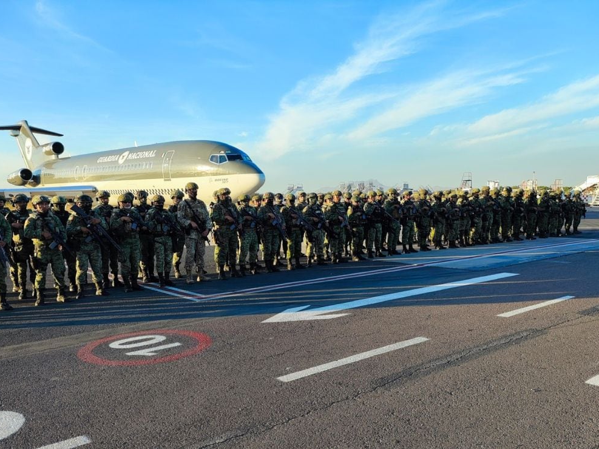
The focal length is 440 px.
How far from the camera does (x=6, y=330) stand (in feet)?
19.3

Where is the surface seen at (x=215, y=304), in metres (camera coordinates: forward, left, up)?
(7.12, 1.35, -1.28)

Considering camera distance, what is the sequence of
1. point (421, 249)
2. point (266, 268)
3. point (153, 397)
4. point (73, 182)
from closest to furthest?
point (153, 397) → point (266, 268) → point (421, 249) → point (73, 182)

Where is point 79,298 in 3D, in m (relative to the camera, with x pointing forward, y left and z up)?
(7.84, 3.89, -1.31)

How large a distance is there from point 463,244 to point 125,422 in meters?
14.3

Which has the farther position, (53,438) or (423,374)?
(423,374)

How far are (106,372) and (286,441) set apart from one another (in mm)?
2199

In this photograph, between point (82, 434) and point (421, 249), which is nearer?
point (82, 434)

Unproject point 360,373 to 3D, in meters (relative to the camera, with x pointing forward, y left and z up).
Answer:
(4.13, -0.57, -1.39)

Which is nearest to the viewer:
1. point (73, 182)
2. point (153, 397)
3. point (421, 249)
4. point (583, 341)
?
point (153, 397)

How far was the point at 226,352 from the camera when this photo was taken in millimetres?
4812

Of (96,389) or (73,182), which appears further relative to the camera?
(73,182)

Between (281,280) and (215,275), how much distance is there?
1.66 meters

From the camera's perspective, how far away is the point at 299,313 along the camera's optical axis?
636 centimetres

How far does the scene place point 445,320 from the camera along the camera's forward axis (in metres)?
5.88

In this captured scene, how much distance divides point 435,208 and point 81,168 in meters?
23.5

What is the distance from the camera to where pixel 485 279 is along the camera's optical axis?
8.91 metres

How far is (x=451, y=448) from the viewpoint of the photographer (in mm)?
2908

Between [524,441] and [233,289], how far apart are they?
612 centimetres

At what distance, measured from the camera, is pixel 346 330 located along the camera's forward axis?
18.0 feet

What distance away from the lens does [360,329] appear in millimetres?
5546

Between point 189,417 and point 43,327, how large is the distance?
3.75 metres

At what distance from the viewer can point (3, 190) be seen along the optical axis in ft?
92.6
